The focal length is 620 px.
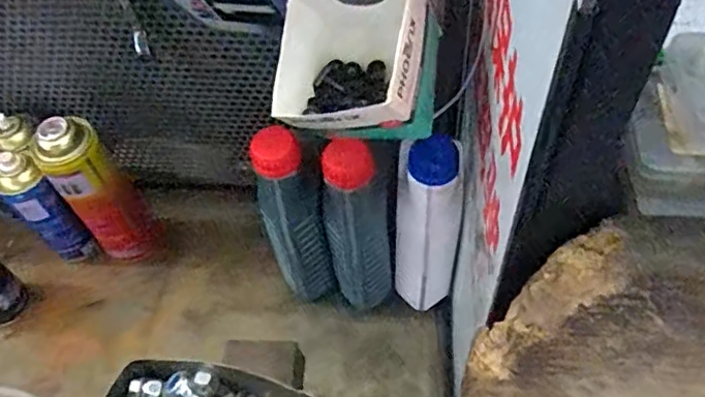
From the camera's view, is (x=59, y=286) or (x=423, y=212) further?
(x=59, y=286)

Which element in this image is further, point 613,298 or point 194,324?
point 194,324

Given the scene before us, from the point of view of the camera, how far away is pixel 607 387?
1.194 ft

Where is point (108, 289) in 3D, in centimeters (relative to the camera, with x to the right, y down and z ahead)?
(-31.7, 11.9, 79.8)

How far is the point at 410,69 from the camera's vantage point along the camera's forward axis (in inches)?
15.67

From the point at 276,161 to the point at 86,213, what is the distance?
0.307 metres

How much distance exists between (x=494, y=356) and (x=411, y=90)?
0.573 feet

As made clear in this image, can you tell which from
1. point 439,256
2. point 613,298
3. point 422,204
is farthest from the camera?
point 439,256

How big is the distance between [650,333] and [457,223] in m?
0.308

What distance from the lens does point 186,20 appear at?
2.097 feet

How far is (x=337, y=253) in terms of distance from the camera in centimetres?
66.3

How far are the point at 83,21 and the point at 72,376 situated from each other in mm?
410

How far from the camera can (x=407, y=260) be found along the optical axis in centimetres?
67.3

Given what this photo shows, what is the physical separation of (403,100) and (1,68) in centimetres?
58.2

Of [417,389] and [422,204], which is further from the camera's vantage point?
[417,389]

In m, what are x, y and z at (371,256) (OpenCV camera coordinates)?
(0.021, 0.064, 0.675)

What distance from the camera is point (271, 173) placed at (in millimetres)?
561

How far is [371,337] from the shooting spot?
0.733 meters

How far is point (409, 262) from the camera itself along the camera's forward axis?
674 mm

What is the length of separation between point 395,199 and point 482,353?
0.876 ft

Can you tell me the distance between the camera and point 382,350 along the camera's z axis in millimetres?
714

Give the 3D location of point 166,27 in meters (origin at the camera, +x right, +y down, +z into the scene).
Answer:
(-0.196, -0.181, 0.651)

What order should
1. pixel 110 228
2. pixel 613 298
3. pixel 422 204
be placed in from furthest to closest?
1. pixel 110 228
2. pixel 422 204
3. pixel 613 298
